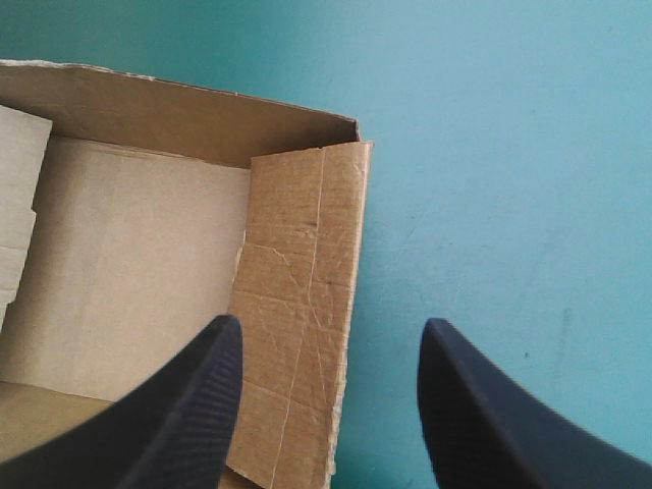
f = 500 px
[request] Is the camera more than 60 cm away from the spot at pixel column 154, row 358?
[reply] no
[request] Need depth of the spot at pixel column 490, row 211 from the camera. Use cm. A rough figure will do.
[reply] roughly 35 cm
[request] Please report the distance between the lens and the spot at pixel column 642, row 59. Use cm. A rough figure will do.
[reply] roughly 36 cm
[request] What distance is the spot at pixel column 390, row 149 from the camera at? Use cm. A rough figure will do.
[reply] roughly 36 cm
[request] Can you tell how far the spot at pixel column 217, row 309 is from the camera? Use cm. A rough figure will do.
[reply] roughly 34 cm
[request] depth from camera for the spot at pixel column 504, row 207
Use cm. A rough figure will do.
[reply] roughly 35 cm
